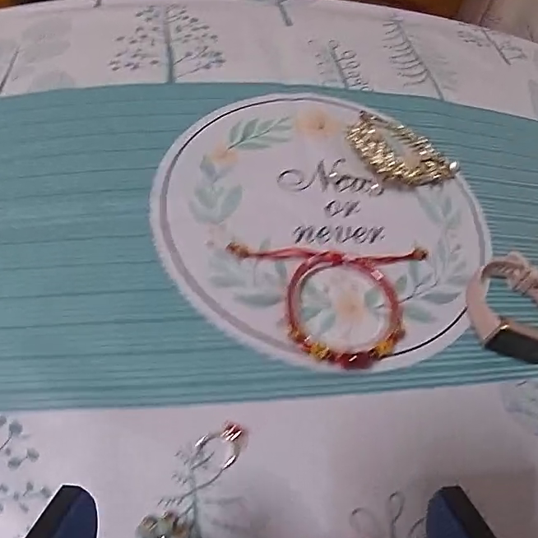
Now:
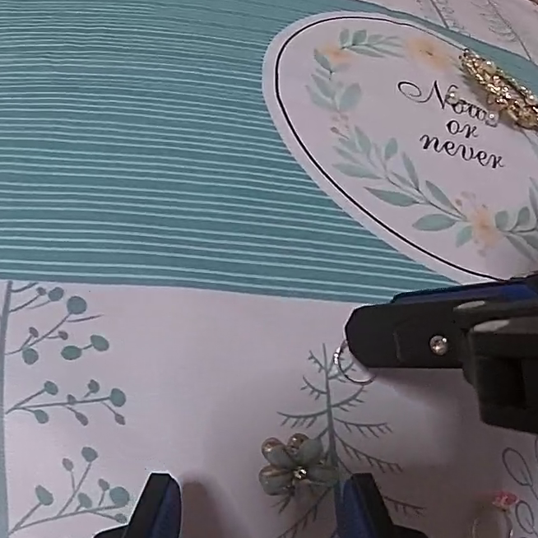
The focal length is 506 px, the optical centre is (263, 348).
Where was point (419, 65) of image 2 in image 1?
[307, 145]
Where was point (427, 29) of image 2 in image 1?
[323, 97]
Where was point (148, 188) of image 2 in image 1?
[59, 329]
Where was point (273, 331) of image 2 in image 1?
[151, 435]
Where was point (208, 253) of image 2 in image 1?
[103, 379]
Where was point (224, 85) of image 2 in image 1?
[119, 218]
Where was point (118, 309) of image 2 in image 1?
[43, 429]
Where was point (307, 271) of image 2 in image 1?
[178, 383]
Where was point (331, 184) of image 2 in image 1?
[203, 300]
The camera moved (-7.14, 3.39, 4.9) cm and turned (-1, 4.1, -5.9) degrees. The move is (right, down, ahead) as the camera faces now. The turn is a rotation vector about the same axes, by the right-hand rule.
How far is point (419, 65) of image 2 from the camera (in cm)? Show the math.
Same point in image 1: (307, 145)
Lens distortion: too large to triangulate
Depth ≈ 25.2 cm
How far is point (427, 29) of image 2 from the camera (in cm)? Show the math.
Same point in image 1: (323, 97)
Lens distortion: too large to triangulate
Depth ≈ 27.6 cm
